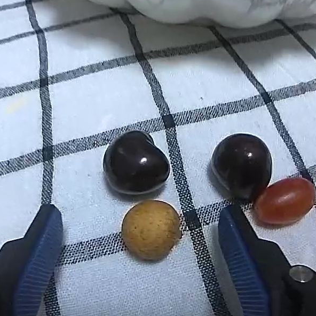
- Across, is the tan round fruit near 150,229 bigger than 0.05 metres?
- No.
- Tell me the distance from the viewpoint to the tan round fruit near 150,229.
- The depth is 114 millimetres.
